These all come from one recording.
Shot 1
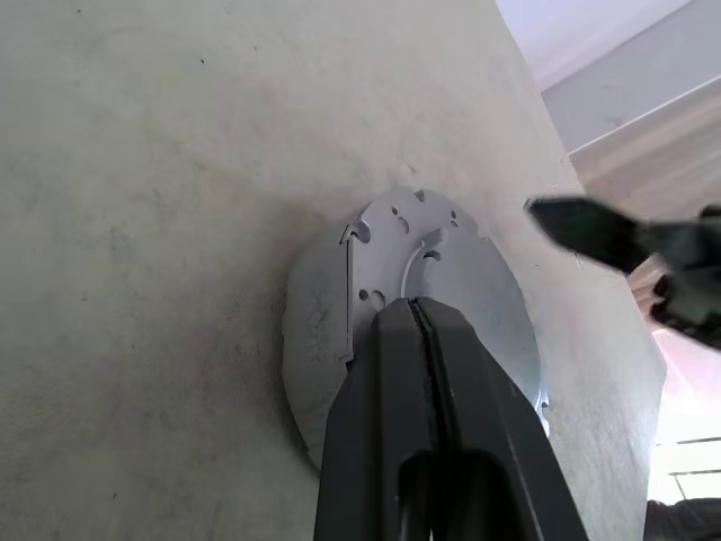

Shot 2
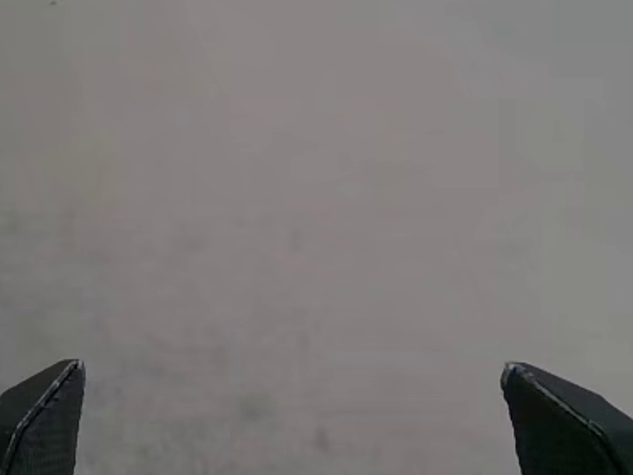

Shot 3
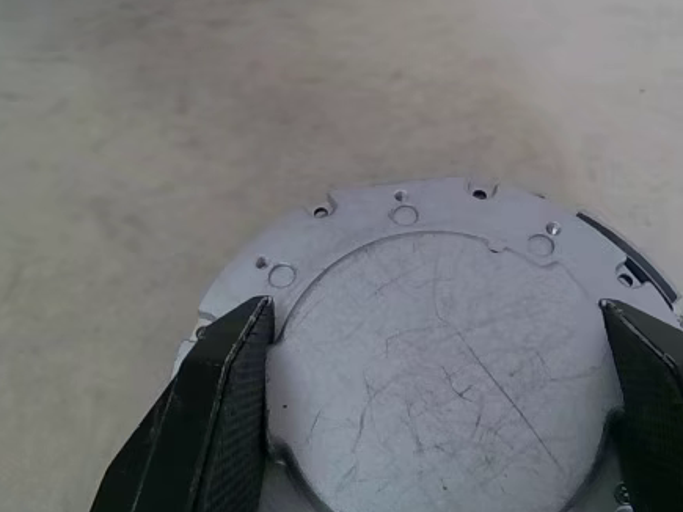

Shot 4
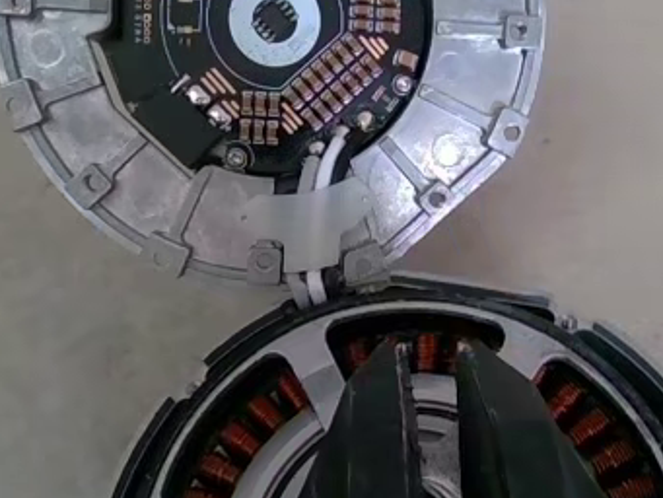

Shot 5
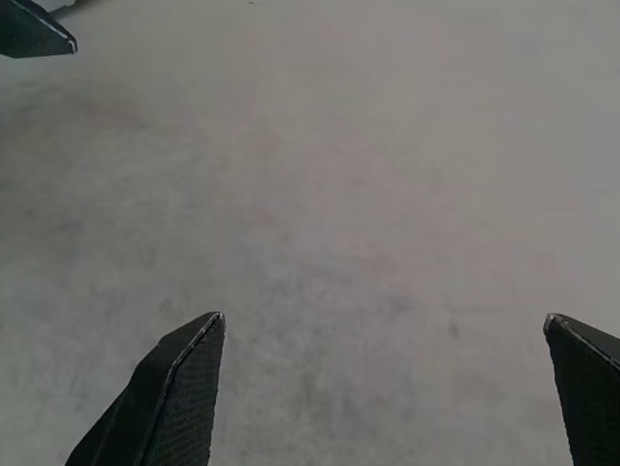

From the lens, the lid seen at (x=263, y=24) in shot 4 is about 124 millimeters away.
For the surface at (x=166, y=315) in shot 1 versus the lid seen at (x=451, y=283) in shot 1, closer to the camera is the surface at (x=166, y=315) in shot 1.
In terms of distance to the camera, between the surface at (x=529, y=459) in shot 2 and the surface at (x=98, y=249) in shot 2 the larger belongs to the surface at (x=98, y=249) in shot 2.
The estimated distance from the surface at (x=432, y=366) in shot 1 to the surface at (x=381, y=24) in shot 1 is 228 millimeters.
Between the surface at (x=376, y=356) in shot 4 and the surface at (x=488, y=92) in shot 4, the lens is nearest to the surface at (x=376, y=356) in shot 4.
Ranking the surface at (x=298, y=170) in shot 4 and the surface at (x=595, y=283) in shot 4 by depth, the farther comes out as the surface at (x=595, y=283) in shot 4.
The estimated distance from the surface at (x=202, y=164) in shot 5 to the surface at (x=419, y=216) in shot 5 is 108 millimeters.
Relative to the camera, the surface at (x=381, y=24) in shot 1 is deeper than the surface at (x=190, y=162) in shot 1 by 125 millimeters.
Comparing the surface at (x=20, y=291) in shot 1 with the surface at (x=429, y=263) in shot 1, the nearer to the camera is the surface at (x=20, y=291) in shot 1.
